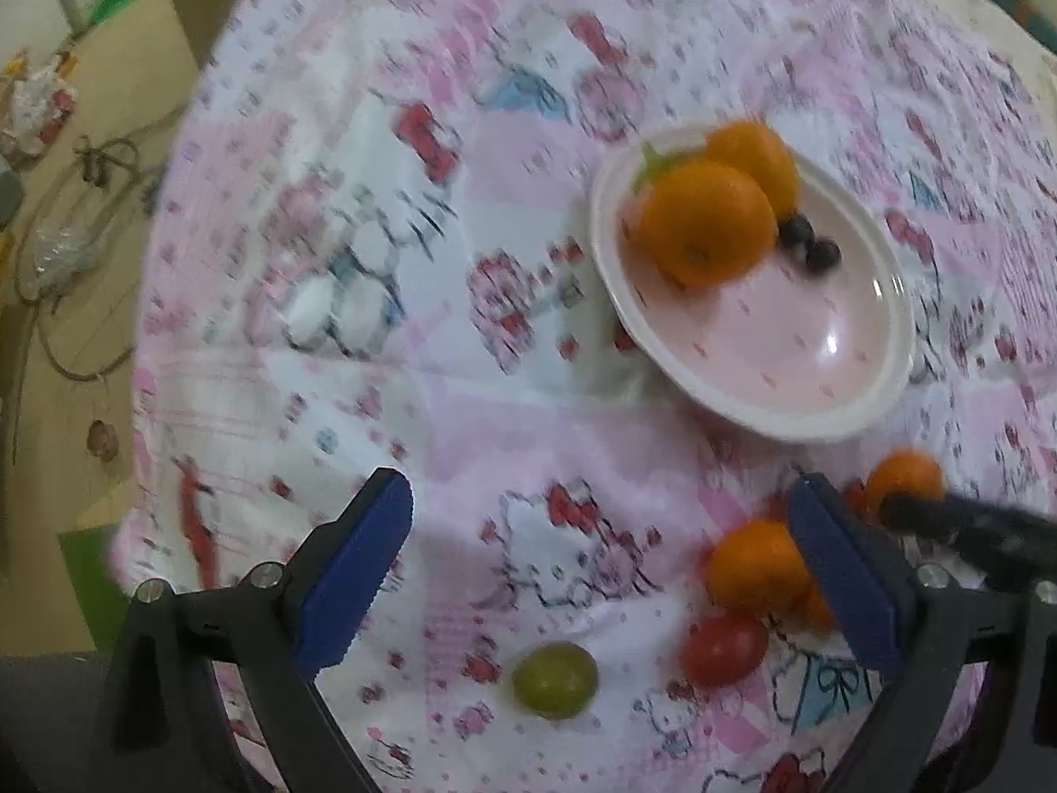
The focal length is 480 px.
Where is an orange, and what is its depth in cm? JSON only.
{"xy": [704, 225], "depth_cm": 19.6}
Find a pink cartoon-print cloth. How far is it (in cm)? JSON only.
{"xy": [370, 278], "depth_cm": 17.3}
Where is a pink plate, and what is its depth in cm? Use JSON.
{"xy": [781, 351], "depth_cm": 23.8}
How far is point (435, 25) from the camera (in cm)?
23.9
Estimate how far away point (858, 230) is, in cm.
26.8
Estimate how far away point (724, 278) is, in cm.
21.0
